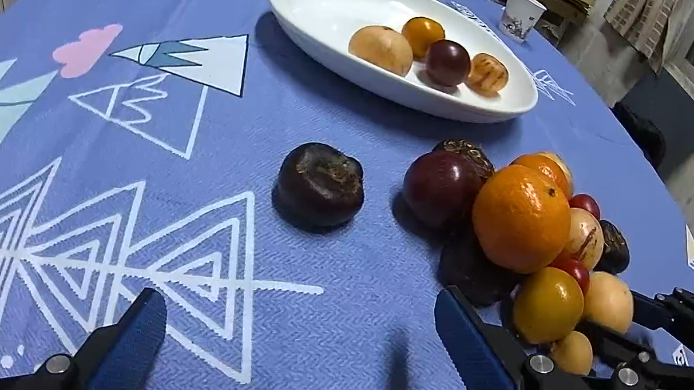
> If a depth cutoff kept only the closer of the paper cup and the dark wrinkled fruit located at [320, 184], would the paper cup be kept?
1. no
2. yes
1.
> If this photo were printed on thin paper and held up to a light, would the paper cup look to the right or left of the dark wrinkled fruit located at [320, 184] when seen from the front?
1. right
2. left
1.
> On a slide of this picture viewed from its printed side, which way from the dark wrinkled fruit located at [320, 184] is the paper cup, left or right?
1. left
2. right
2.
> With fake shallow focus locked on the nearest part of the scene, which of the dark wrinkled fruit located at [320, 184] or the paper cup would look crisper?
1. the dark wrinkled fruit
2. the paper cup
1.
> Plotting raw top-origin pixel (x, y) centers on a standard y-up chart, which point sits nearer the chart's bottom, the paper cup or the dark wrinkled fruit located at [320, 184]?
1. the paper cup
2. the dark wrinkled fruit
1.
